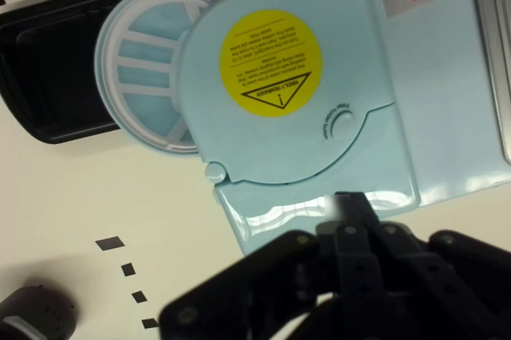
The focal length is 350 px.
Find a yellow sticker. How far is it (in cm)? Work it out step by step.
Pixel: (270, 59)
Edges: (220, 63), (321, 63)
Apparent span = 321 - 220 = 101 px
Physical span: about 6.5 cm
Depth = focal length * physical span / apparent span = 350 * 6.5 / 101 = 22.5 cm
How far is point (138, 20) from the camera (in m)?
0.243
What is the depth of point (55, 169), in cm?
48.0
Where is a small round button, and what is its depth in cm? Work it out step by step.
Pixel: (344, 123)
Edges: (343, 111), (343, 140)
Apparent span = 140 - 111 = 29 px
Physical span: about 1.9 cm
Depth = focal length * physical span / apparent span = 350 * 1.9 / 29 = 22.9 cm
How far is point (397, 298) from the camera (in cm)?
9.5
